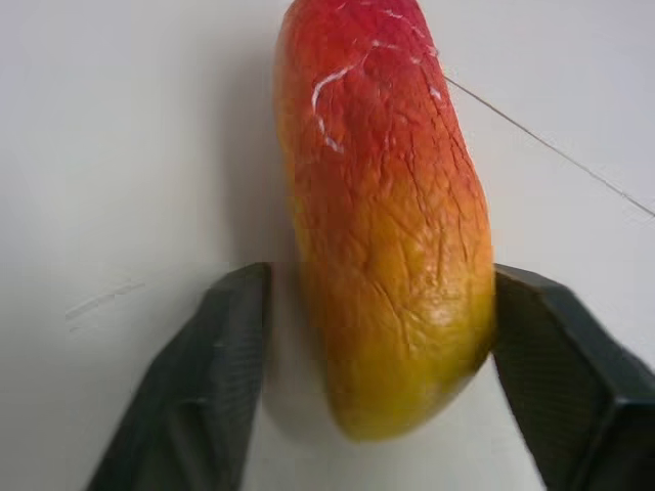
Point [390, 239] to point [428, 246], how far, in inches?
0.3 inches.
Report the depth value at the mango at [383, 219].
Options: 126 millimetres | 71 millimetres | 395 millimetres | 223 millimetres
71 millimetres
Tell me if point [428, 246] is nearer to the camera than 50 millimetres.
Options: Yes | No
No
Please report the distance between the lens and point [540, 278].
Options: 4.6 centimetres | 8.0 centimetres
8.0 centimetres
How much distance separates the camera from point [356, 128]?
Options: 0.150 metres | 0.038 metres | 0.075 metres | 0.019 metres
0.075 metres
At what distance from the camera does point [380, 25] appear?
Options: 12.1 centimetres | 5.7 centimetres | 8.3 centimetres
8.3 centimetres
